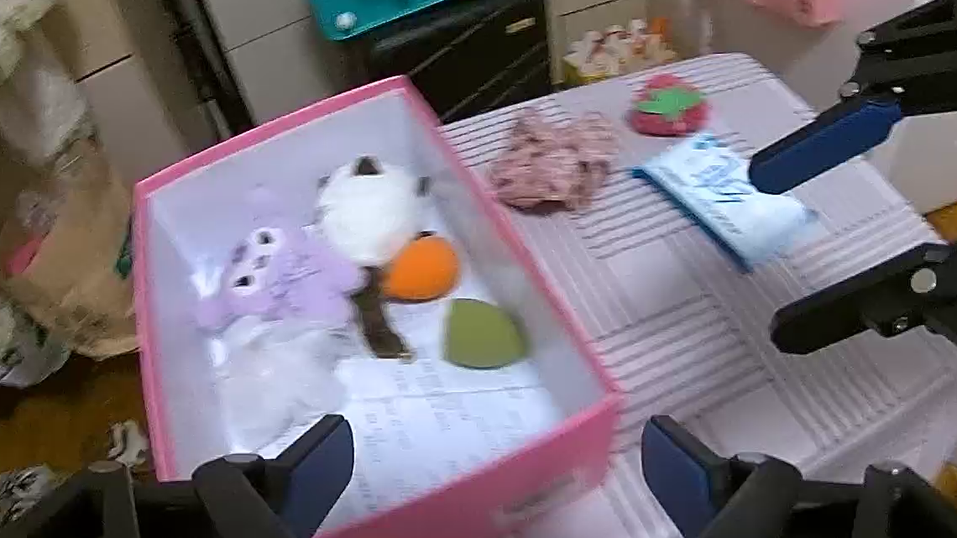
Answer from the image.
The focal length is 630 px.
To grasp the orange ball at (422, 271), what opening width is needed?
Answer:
51 millimetres or so.
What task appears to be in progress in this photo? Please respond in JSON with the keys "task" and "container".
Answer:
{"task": "placing or sorting assorted soft items", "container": "open box"}
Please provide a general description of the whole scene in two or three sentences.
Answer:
An open box containing plush toys and other small items rests on a table with a striped covering. Beside it lie a crumpled cloth, a strawberry-like object and a soft packet, while dark gripper parts extend into view from the bottom and right edges. Bags and other household belongings are visible in the background.
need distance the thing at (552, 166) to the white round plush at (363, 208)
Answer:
Just about 137 millimetres.
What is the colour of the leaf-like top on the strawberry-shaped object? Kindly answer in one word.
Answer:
Green
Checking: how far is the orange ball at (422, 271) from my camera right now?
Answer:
Maybe 410 millimetres.
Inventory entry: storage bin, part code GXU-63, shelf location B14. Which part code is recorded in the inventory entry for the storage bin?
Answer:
Part code GXU-63
